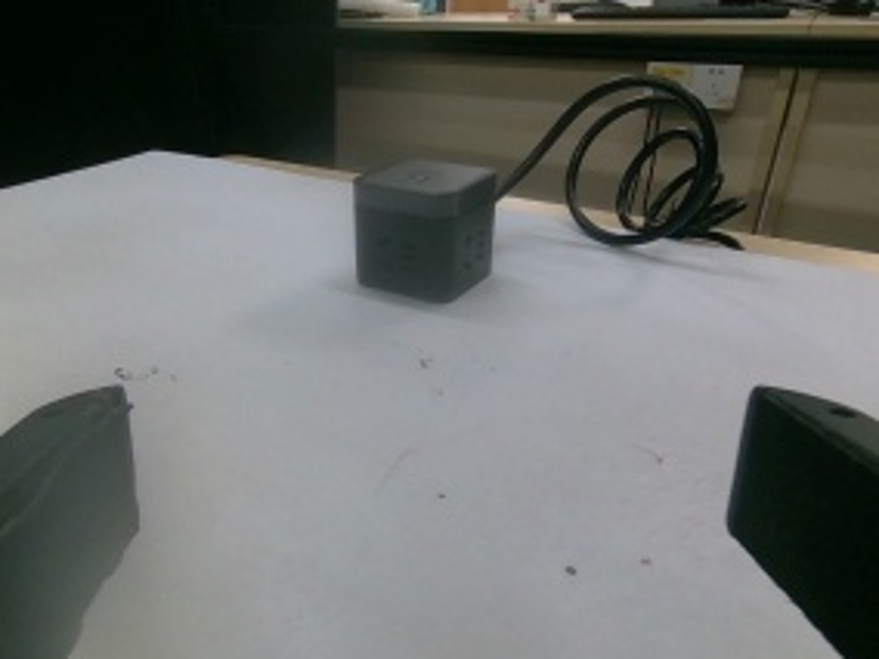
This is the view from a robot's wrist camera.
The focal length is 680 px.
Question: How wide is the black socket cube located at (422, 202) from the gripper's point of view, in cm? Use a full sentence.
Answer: The black socket cube located at (422, 202) is roughly 7.0 cm across.

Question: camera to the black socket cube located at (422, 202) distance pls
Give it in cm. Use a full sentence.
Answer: The z-distance from the camera to the black socket cube located at (422, 202) is 32.3 cm.

